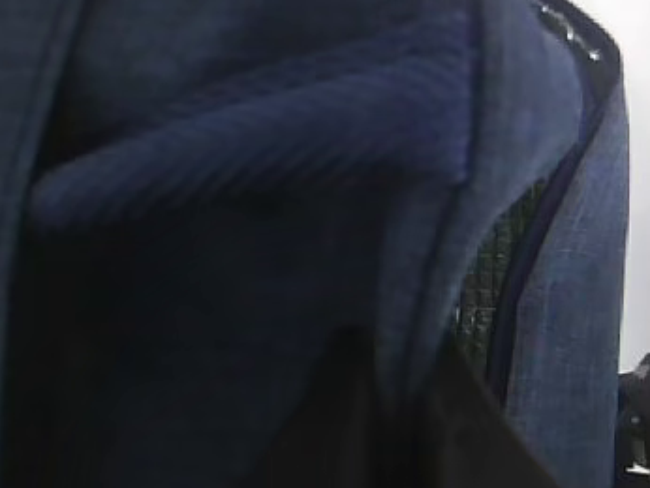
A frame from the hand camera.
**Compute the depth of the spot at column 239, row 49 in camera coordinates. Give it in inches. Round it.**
5in

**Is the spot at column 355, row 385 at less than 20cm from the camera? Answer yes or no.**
Yes

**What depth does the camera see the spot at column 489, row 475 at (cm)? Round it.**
8cm

